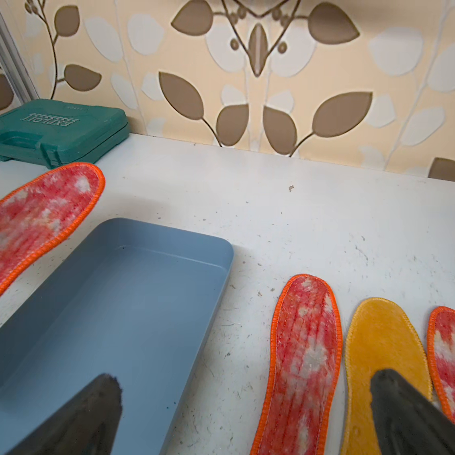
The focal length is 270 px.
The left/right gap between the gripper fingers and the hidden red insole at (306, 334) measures 6.8 cm right.
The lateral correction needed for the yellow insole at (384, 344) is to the right.
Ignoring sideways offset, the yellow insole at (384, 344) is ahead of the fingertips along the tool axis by 14.4 cm.
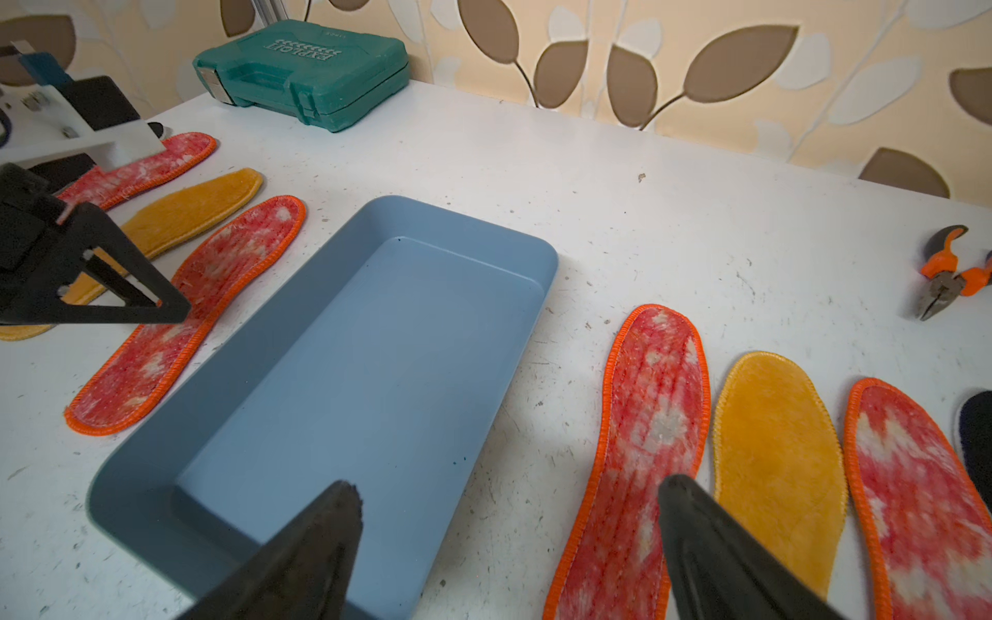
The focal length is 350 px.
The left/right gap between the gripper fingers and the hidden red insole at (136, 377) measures 27.7 cm left.
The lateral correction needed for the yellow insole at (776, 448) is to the right.
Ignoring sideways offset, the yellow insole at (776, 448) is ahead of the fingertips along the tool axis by 10.4 cm.
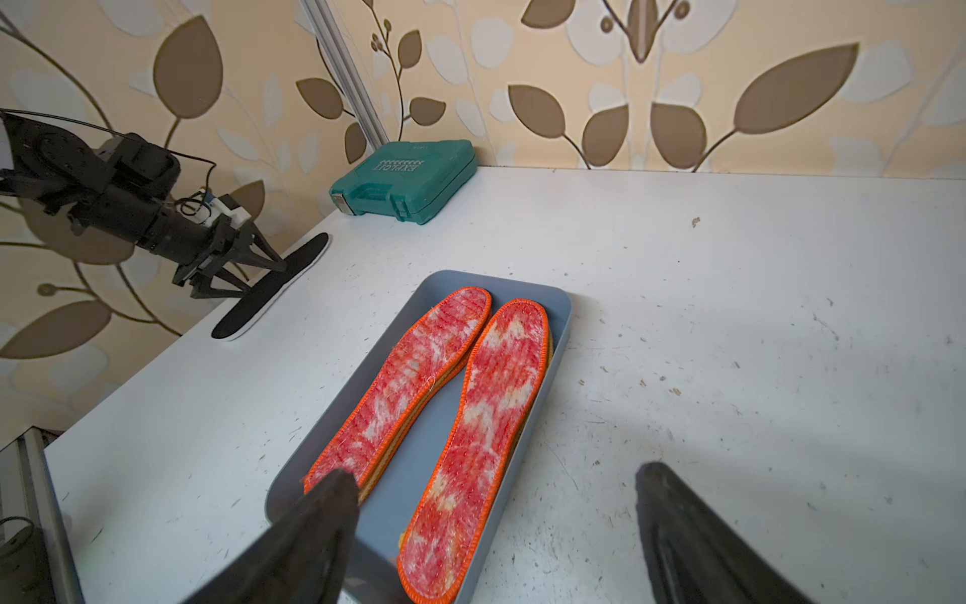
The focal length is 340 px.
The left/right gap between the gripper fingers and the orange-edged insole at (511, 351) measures 1.7 cm right.
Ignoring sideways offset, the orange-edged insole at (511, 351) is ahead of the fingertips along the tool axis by 20.3 cm.
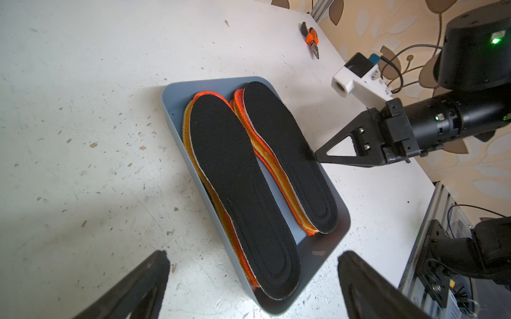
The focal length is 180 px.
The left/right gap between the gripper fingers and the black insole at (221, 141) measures 4.2 cm left.
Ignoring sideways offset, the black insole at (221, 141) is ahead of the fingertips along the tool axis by 14.5 cm.
